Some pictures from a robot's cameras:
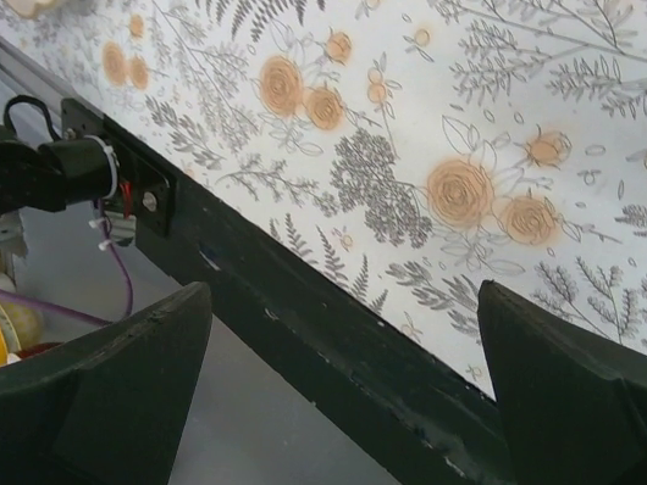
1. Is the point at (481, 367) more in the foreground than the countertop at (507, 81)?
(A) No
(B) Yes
A
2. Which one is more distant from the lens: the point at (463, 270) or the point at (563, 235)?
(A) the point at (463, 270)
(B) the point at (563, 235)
A
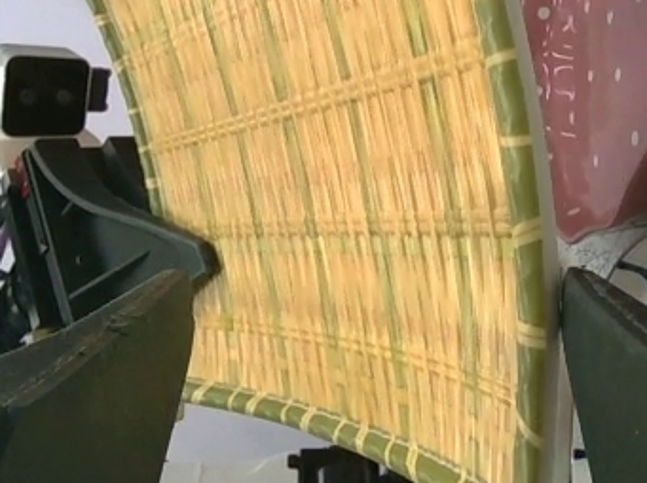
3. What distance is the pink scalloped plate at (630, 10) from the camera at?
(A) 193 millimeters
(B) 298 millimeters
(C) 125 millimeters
B
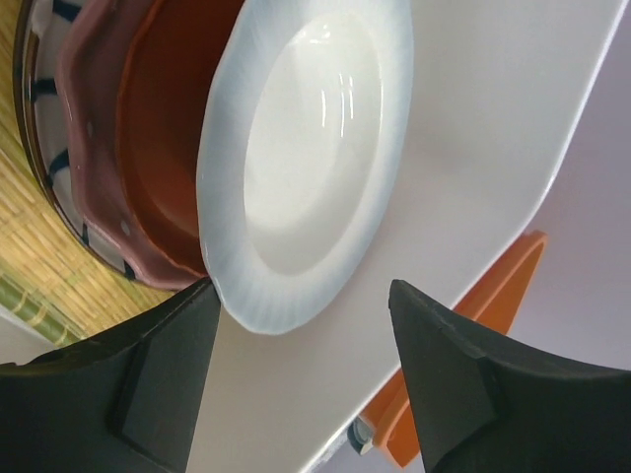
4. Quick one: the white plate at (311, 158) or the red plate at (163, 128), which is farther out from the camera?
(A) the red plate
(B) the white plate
B
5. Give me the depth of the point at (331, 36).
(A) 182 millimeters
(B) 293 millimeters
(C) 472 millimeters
A
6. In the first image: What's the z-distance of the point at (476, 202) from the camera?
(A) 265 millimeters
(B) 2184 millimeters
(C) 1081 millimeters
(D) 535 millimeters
A
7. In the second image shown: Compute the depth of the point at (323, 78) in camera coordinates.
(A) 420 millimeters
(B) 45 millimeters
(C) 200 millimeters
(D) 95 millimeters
C
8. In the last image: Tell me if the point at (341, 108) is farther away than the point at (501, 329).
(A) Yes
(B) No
B
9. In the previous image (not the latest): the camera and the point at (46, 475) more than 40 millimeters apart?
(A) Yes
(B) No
A
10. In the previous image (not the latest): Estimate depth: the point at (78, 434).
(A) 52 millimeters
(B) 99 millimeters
B
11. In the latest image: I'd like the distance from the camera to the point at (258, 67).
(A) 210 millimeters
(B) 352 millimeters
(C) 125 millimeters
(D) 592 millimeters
C
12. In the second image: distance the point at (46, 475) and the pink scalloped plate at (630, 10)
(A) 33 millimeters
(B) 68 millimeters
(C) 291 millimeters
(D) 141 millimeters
C
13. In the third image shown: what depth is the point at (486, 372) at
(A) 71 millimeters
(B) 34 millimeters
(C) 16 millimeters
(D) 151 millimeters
A
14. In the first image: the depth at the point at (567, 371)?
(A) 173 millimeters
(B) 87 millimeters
B
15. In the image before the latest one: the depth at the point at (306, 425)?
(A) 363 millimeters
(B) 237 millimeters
B
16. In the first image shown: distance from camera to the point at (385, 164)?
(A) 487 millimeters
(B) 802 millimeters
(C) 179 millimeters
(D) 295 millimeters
D
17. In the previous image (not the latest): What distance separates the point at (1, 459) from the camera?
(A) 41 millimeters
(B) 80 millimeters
B
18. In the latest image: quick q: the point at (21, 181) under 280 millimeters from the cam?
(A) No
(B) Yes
B
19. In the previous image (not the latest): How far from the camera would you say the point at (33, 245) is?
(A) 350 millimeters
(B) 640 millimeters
A
